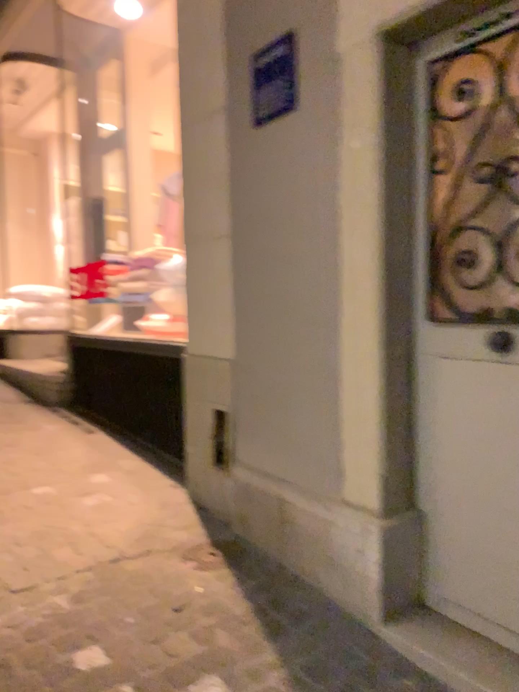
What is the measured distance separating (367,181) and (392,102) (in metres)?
0.24

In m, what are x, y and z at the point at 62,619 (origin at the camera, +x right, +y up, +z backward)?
(-0.63, -0.90, -1.85)

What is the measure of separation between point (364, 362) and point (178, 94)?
1505 mm

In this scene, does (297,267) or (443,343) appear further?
(297,267)

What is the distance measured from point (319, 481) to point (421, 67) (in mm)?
1389

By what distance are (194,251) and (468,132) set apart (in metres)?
1.27

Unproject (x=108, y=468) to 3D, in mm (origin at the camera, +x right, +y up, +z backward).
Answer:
(-805, -692, -3104)

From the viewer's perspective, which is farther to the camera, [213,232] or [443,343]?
[213,232]

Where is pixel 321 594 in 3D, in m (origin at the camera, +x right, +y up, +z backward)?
(0.22, -0.89, -2.01)

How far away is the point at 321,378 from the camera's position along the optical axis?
205cm

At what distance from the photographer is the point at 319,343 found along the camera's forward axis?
2045 millimetres

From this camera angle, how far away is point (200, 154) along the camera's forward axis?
2506 mm

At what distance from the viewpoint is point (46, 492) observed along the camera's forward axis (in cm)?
276

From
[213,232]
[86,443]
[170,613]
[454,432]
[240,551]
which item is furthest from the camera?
[86,443]

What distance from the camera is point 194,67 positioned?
246 centimetres

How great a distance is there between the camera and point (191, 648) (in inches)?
67.7

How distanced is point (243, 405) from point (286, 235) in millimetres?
749

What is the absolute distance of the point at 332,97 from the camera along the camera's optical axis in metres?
1.97

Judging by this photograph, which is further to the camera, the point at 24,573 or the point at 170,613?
the point at 24,573

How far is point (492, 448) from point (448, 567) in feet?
1.35

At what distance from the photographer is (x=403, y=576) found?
190 cm

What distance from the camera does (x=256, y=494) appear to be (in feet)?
7.55

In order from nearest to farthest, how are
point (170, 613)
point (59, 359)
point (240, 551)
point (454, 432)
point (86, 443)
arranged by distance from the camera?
1. point (454, 432)
2. point (170, 613)
3. point (240, 551)
4. point (86, 443)
5. point (59, 359)
